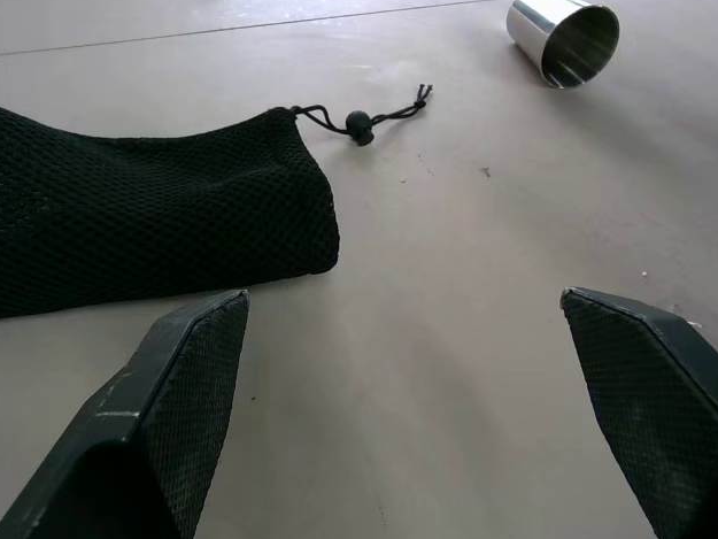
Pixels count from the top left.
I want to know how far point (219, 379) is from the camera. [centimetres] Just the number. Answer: 8.2
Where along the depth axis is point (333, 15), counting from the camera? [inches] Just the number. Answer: 14.1
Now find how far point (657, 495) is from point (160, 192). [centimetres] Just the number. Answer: 17.1
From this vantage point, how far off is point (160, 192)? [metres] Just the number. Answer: 0.171
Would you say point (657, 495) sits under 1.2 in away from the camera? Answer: No.
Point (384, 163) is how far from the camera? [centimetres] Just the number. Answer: 23.0
